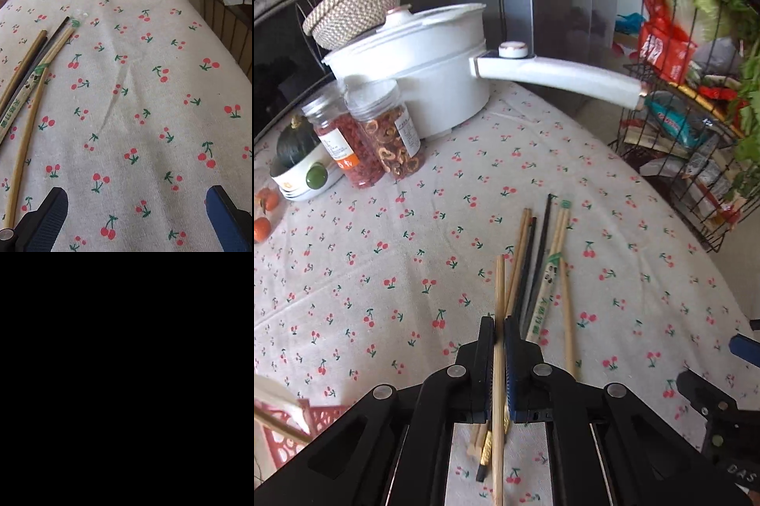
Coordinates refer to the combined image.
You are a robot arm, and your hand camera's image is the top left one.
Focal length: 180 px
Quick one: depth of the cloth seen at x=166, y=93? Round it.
17 centimeters
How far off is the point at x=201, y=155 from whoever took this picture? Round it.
15 centimeters
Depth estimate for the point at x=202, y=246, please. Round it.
12 centimeters
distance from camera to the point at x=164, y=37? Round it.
19 centimeters
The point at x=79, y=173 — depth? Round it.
17 centimeters
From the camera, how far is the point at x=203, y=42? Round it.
18 centimeters
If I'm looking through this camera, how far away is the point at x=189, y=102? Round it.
16 centimeters
